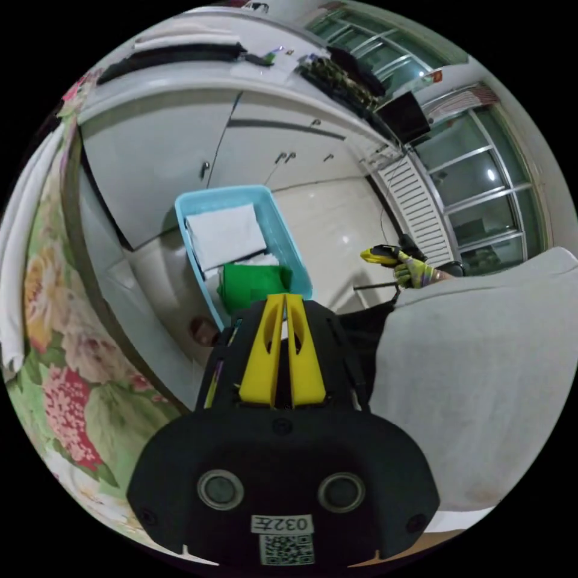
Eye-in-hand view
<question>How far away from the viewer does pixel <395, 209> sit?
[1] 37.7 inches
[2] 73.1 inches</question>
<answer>2</answer>
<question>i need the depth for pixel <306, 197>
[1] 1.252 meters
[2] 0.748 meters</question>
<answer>1</answer>
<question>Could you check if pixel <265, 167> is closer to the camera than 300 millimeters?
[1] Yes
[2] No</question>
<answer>2</answer>
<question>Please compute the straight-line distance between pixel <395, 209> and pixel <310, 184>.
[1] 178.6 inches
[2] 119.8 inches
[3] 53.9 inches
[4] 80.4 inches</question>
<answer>3</answer>
